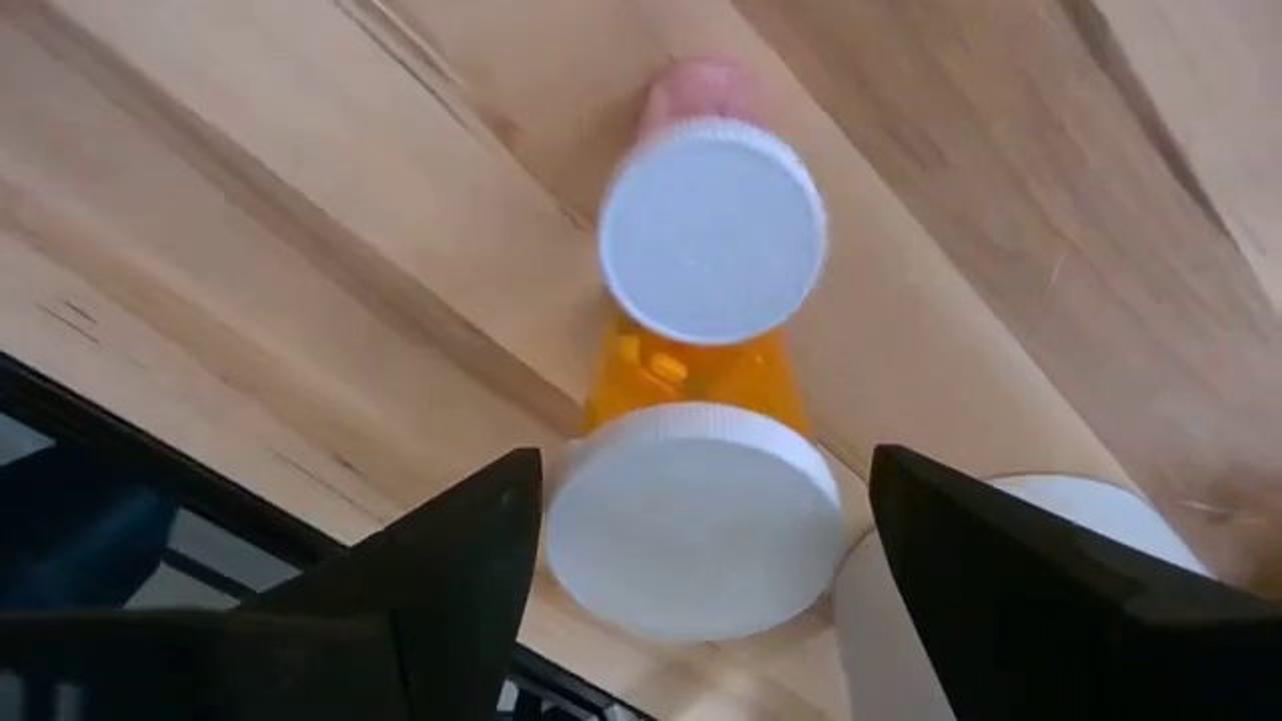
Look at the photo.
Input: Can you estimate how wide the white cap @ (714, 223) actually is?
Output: approximately 2.5 centimeters
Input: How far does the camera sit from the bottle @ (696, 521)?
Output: approximately 9.1 centimeters
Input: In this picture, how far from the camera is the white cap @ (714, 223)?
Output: approximately 7.2 centimeters
